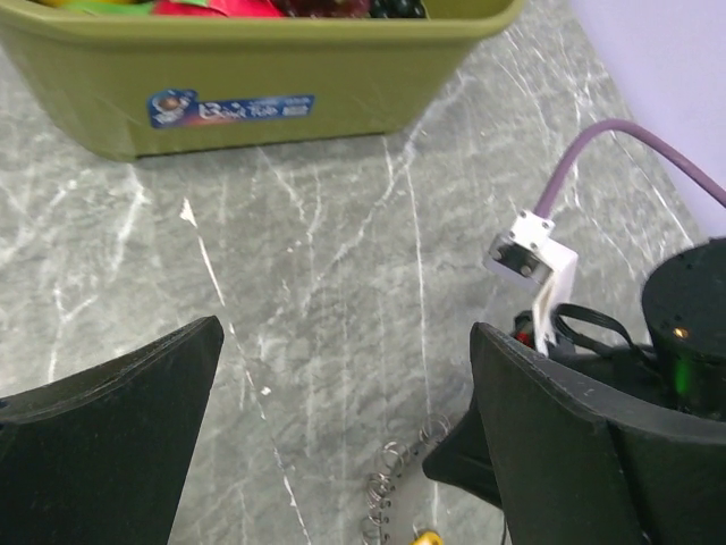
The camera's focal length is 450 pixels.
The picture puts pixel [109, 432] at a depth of 85 millimeters.
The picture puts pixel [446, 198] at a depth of 463 millimeters.
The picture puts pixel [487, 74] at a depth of 543 millimeters.
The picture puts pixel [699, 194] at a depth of 602 millimeters.
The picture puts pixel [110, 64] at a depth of 248 millimeters.
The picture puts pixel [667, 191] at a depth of 582 millimeters.
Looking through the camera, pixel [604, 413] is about 73 millimeters away.
